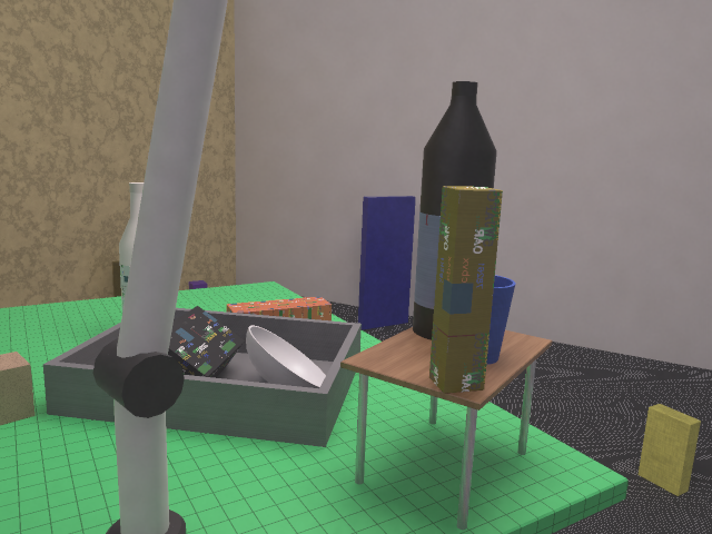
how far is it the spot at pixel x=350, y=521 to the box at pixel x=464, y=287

27.9 cm.

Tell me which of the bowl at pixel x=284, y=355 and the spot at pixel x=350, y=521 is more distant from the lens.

The bowl at pixel x=284, y=355.

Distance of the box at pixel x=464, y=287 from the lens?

53.9 cm.

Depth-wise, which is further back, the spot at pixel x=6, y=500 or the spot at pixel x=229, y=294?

The spot at pixel x=229, y=294.

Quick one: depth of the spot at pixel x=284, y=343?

95.5 cm.

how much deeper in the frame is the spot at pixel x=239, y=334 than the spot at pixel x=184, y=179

57.7 cm.

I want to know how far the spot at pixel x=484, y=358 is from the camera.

56.2 cm.

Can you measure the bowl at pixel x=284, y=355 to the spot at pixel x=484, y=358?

46.3 cm.

